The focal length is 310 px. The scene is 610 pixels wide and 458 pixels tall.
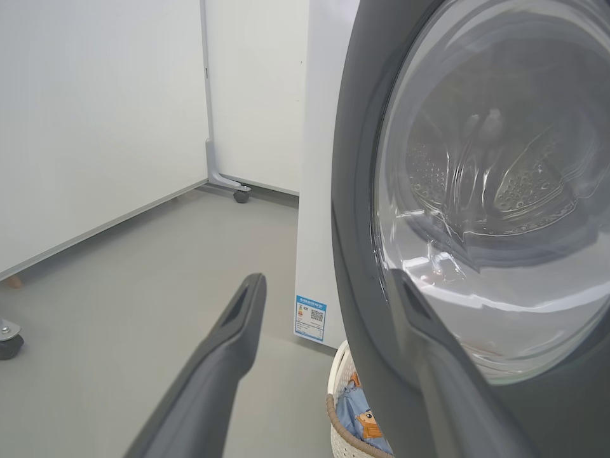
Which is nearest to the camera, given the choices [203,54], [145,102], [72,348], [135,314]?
[72,348]

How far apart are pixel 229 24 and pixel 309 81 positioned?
884 millimetres

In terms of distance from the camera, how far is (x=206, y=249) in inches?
40.92

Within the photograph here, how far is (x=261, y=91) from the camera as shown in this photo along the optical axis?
46.30 inches

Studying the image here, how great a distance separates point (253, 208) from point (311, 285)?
791 mm

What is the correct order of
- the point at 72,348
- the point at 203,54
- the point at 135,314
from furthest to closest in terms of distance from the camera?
the point at 203,54, the point at 135,314, the point at 72,348

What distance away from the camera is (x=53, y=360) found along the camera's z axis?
2.069ft

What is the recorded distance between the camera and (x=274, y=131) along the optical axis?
1.225m

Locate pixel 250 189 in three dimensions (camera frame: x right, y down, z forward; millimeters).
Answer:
(-240, -171, 1399)

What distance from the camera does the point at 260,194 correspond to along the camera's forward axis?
1451 mm

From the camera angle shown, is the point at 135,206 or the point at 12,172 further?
the point at 135,206

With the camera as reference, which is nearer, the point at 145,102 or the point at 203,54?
the point at 145,102

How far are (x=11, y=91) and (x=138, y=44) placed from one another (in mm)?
387

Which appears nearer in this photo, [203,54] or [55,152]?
[55,152]

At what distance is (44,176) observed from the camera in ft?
2.580

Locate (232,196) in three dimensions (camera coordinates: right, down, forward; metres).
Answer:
(-0.326, -0.143, 1.432)

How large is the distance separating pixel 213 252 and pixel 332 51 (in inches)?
30.00

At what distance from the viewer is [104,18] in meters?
0.829

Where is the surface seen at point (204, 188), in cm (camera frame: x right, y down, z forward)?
(-46.1, -18.4, 146.6)

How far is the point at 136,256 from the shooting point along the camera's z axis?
980 millimetres

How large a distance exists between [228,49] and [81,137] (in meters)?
0.600

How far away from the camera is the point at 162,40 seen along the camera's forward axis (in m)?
1.013

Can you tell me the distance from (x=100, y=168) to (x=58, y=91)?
221 millimetres
